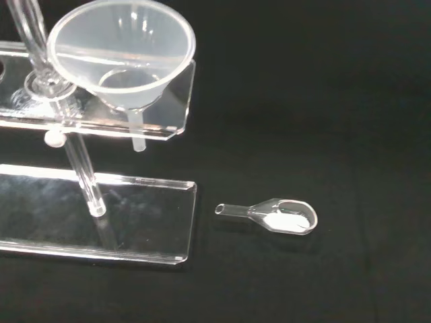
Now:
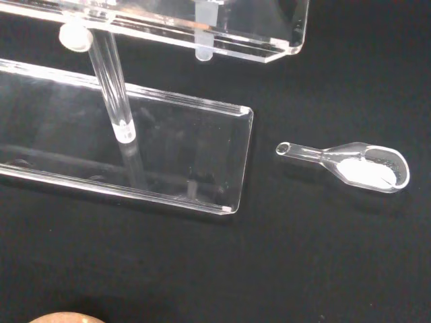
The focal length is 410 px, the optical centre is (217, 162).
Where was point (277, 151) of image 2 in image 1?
[216, 211]
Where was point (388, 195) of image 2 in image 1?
[303, 237]
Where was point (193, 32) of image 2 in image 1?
[128, 128]
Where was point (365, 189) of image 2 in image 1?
[284, 233]
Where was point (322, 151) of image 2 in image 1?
[248, 208]
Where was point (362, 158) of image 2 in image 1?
[278, 210]
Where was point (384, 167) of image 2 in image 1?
[298, 216]
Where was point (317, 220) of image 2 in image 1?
[250, 261]
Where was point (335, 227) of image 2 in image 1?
[265, 265]
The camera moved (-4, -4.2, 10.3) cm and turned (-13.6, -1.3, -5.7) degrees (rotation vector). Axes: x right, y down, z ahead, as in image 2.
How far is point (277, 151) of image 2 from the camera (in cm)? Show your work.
Match in image 1: (216, 211)
Lens distortion: small
Without the rotation = (216, 211) rotated by (13.6, 1.3, 5.7) degrees = (225, 114)
Parallax in x = 225 - 277 = -52 px
Pixels from centre = 225 - 217 = 8 px
Depth = (focal length * move right - pixels from centre * move ahead) / parallax = (410 * (-4) - 8 * 10.3) / (-52) = (-1640 - 82.4) / (-52) = -1722.4 / (-52) = 33.1 cm
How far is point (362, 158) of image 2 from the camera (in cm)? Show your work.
Match in image 1: (278, 210)
Lens distortion: small
Without the rotation = (278, 210) rotated by (13.6, 1.3, 5.7) degrees = (287, 119)
Parallax in x = 287 - 362 = -75 px
Pixels from centre = 287 - 217 = 70 px
Depth = (focal length * move right - pixels from centre * move ahead) / parallax = (410 * (-4) - 70 * 10.3) / (-75) = (-1640 - 721) / (-75) = -2361 / (-75) = 31.5 cm
